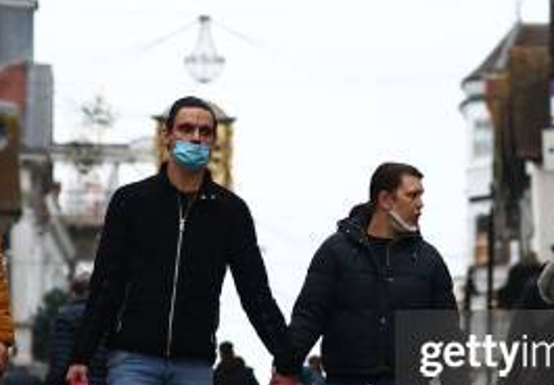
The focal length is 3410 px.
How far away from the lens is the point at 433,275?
43.4 ft

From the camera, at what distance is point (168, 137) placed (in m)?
12.8

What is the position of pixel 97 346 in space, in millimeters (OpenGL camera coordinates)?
(-671, -574, -12714)

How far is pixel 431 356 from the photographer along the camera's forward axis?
13244 mm

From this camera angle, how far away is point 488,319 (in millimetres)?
42297

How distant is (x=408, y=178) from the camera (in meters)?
13.3

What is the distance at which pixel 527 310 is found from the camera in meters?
19.4

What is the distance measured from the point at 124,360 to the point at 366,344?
38.4 inches

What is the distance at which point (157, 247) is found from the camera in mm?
12796

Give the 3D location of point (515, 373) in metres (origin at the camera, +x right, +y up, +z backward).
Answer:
(1.38, -1.04, -19.66)

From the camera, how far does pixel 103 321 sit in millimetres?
12723

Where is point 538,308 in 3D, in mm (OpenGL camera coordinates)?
(1487, -660, -19368)

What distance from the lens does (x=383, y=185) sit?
13274 mm
